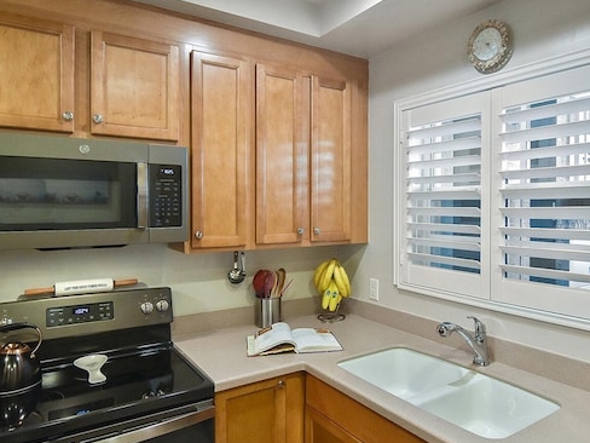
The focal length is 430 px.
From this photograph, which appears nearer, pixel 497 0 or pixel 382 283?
pixel 497 0

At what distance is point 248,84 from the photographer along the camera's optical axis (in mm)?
2009

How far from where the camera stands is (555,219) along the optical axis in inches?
58.1

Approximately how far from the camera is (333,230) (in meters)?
2.27

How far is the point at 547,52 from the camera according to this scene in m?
1.53

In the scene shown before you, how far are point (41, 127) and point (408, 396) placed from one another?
1779mm

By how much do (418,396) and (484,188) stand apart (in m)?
0.91

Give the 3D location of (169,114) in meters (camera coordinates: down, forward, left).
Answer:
(-0.44, 1.83, 0.51)

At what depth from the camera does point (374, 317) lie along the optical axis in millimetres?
2338

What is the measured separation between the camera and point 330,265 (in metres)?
2.42

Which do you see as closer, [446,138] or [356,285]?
[446,138]

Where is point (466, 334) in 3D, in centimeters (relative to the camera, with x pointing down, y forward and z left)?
(45, 166, -68)

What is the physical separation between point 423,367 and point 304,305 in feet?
2.83

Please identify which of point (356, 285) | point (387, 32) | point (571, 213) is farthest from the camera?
point (356, 285)

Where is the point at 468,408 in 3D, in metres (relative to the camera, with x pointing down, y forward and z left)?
(0.73, 1.61, -0.68)

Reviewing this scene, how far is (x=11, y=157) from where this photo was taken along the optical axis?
153 centimetres

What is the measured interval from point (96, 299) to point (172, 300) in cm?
34

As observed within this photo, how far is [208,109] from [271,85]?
346 mm

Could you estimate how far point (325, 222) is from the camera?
7.36 feet

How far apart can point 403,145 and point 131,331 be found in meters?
1.54

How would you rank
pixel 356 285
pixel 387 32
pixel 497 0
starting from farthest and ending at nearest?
pixel 356 285 → pixel 387 32 → pixel 497 0

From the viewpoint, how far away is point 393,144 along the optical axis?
220 centimetres
